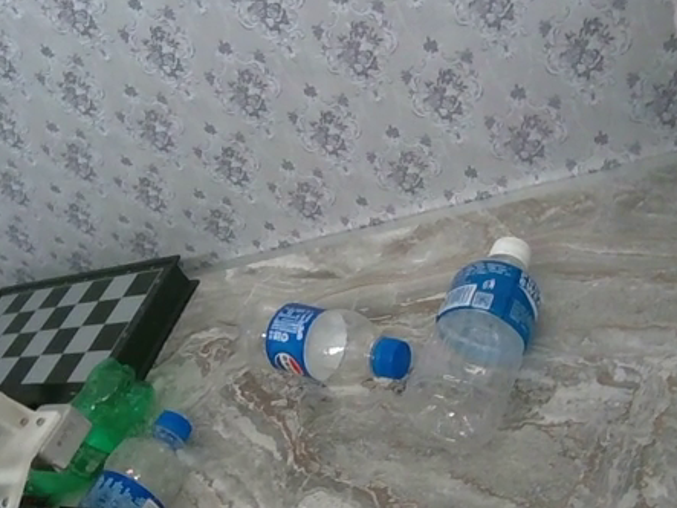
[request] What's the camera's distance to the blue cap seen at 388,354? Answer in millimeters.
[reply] 437 mm
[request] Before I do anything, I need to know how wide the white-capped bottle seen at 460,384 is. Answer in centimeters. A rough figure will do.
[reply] 6 cm
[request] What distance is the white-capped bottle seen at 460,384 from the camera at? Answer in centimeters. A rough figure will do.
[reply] 37 cm
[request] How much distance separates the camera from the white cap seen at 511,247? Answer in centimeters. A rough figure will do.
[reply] 44 cm
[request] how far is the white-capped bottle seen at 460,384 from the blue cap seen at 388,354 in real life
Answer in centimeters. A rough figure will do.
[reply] 7 cm
